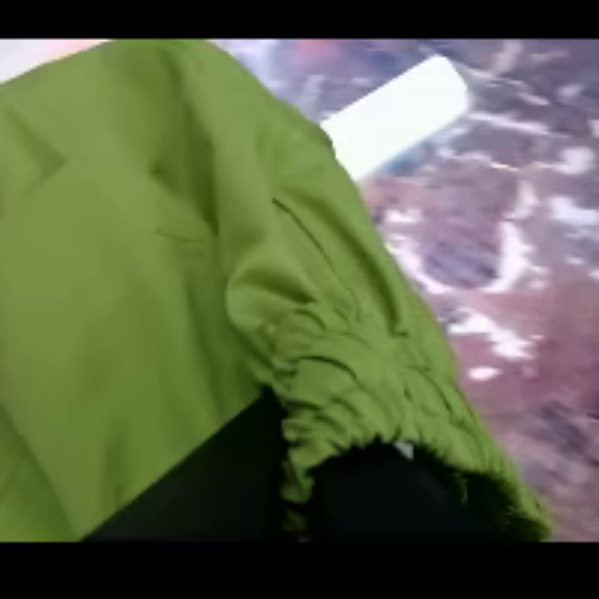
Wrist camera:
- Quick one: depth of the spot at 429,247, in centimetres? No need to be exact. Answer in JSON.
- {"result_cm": 38}
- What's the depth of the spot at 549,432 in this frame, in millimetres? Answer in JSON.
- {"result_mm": 361}
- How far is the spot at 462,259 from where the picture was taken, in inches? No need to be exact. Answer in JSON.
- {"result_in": 15}
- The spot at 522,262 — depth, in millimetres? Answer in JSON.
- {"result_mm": 380}
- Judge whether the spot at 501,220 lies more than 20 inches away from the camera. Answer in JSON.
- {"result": false}
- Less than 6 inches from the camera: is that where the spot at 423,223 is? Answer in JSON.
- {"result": false}
